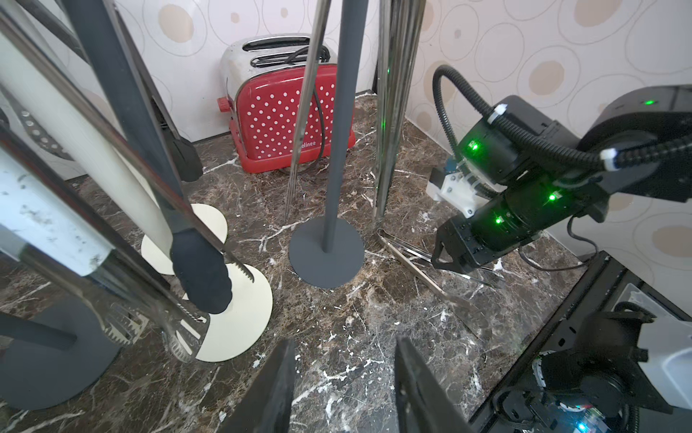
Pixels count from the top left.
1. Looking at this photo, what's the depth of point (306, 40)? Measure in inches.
~20.1 in
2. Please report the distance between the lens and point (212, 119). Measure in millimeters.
~611 mm
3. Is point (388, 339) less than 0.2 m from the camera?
No
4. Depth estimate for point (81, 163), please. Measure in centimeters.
~14.1 cm
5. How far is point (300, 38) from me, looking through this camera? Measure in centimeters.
~50.6 cm
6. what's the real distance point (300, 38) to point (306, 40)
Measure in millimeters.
~12 mm
